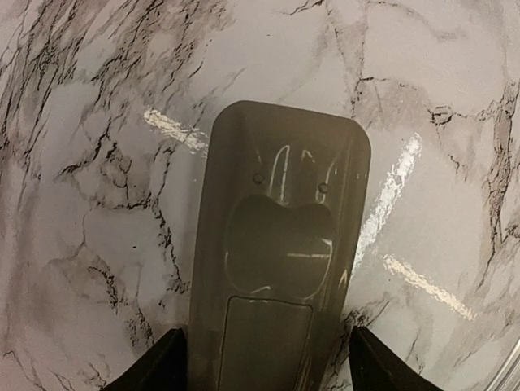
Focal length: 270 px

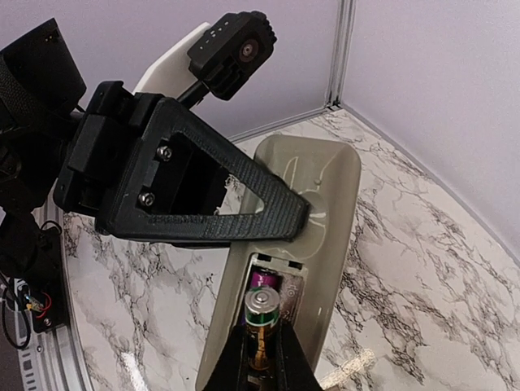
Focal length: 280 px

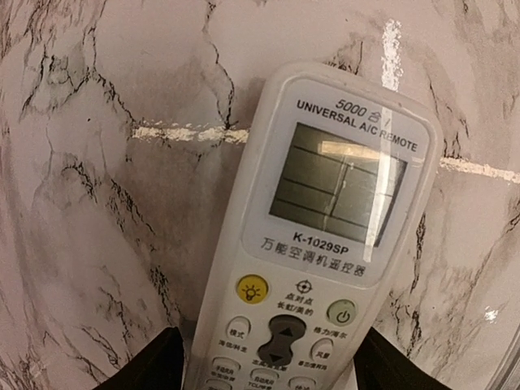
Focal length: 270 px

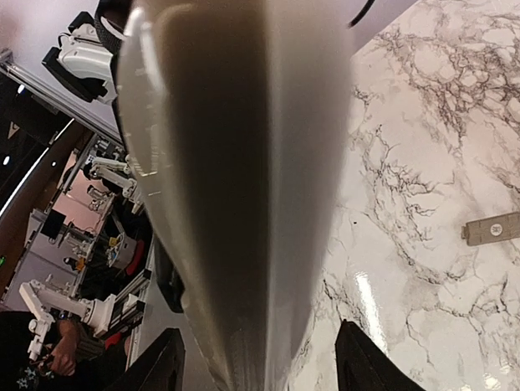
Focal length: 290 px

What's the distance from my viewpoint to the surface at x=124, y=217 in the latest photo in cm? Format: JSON {"estimate_cm": 318.8}
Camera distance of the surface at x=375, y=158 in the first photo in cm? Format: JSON {"estimate_cm": 9.4}
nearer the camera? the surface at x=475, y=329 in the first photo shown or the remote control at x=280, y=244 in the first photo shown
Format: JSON {"estimate": "remote control at x=280, y=244 in the first photo shown"}
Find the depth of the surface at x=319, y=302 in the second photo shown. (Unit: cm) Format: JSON {"estimate_cm": 10.0}
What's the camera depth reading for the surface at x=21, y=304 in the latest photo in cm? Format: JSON {"estimate_cm": 221.9}
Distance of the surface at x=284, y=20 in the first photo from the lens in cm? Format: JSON {"estimate_cm": 9.1}
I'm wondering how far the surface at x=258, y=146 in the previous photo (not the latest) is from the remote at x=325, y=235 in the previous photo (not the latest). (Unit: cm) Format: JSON {"estimate_cm": 2.6}
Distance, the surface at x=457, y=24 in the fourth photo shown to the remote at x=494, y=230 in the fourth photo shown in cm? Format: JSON {"estimate_cm": 35.4}
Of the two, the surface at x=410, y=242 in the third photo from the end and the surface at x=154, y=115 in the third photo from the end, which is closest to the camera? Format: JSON {"estimate": "surface at x=154, y=115 in the third photo from the end"}
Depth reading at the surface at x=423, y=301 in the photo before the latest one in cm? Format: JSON {"estimate_cm": 9.0}
